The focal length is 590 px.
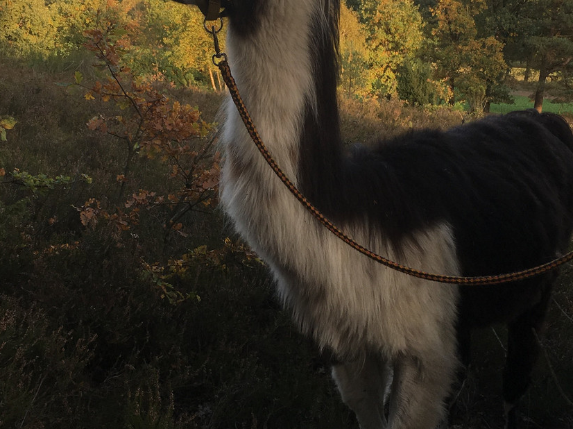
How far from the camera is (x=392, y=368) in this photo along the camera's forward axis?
268 cm

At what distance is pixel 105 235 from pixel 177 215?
947 mm

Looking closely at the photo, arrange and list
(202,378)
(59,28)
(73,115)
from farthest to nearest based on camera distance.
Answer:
(59,28) → (73,115) → (202,378)

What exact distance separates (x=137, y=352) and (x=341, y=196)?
1.85 m

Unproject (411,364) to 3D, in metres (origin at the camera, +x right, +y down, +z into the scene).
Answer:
(0.51, 0.62, 2.48)

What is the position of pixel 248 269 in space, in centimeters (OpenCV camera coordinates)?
(-32, 46, 493)

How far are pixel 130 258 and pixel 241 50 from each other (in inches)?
88.8

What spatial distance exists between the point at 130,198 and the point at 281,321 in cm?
180

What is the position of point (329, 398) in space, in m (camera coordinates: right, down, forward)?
(0.27, 1.16, 3.79)

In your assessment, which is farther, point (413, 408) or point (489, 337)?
point (489, 337)

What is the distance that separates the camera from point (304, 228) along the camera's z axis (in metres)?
2.19

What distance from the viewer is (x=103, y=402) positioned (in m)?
3.14

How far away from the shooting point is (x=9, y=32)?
62.1 ft

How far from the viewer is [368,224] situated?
2.39 metres

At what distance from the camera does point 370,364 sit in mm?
2861

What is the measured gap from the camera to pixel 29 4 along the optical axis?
19678mm

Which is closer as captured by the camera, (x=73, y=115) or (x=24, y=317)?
(x=24, y=317)

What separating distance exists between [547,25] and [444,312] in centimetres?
3715

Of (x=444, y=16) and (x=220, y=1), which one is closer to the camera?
(x=220, y=1)

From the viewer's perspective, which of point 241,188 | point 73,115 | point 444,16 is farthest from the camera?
point 444,16

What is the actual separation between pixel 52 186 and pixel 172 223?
3.39 ft

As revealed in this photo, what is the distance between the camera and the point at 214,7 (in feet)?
7.15

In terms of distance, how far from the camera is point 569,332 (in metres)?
4.55
